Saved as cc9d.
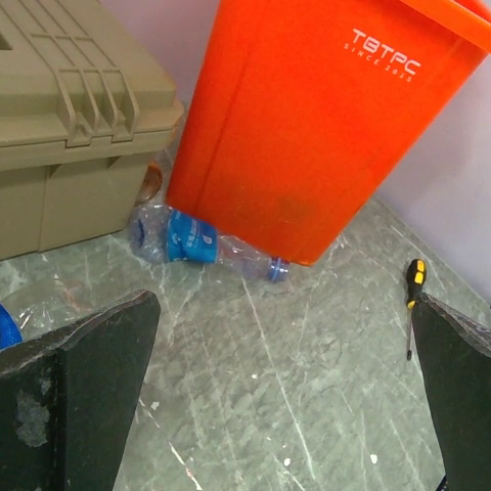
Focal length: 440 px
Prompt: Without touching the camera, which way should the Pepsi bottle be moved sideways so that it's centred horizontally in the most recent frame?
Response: right

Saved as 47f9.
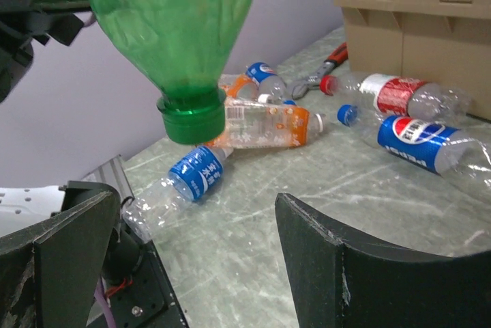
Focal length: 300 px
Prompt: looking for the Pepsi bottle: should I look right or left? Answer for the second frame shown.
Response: right

